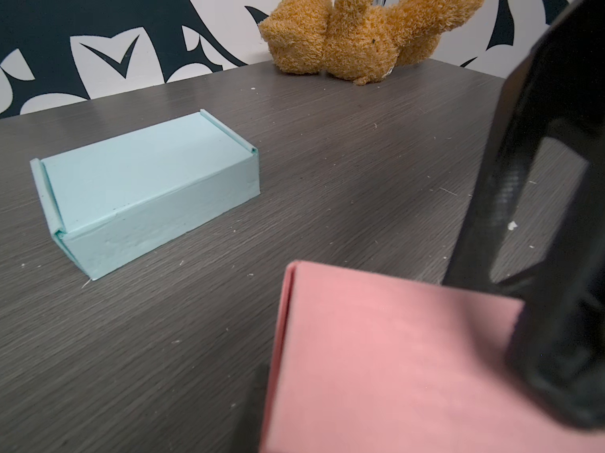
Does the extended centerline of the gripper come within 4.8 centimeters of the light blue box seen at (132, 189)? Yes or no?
No.
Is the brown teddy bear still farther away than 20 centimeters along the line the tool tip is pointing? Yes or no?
Yes.
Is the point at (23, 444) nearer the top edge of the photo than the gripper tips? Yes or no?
No.
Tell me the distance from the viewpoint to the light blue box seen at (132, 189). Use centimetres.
Close to 19.3 centimeters.
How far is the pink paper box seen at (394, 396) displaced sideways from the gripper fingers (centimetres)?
That's 2.2 centimeters to the right.
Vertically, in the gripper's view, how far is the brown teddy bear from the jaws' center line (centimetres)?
Approximately 14.4 centimeters up.
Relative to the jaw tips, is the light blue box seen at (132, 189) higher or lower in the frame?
In the frame, the light blue box seen at (132, 189) appears higher than the jaw tips.
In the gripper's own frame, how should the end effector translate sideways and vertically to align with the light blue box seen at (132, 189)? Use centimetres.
Move 10.5 centimeters to the left and 2.4 centimeters up.
